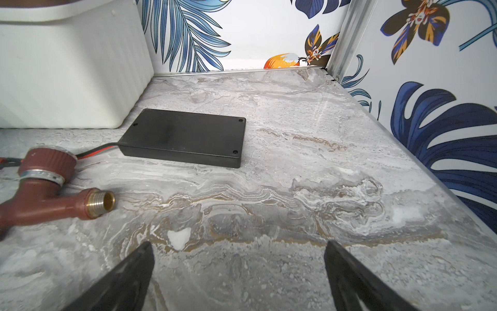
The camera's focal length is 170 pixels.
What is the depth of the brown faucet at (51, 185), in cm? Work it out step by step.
Physical span ≈ 7.2 cm
Edges: (45, 146), (57, 219)
Span in the image = √((57 − 45)² + (219 − 146)²) = 74 px
Depth = focal length × physical span ÷ span in the image = 170 × 7.2 ÷ 74 = 16.5 cm
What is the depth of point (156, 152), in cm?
20.1
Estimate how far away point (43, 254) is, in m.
0.149
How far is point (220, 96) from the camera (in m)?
0.319
